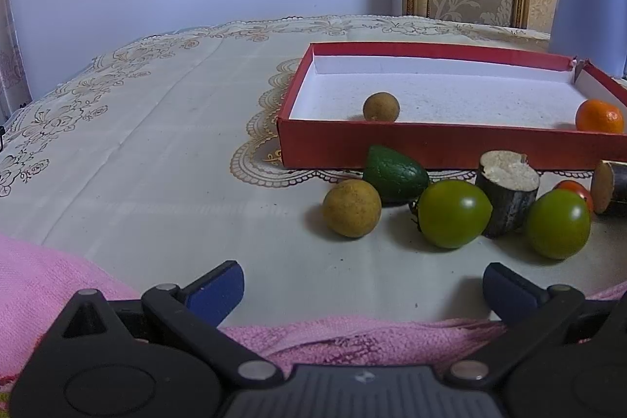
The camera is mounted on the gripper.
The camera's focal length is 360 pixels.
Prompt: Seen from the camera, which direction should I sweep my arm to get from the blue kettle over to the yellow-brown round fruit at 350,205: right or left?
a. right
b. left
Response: b.

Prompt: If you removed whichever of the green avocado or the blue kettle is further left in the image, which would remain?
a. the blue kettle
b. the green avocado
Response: a.

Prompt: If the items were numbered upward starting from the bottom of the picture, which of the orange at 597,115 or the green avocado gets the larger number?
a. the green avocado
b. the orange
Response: b.

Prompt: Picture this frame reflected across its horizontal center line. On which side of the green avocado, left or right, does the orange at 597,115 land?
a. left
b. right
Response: b.

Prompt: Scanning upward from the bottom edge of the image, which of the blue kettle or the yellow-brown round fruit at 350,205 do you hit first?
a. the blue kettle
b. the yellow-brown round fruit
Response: b.

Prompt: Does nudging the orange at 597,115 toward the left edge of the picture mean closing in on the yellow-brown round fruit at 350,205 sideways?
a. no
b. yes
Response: b.

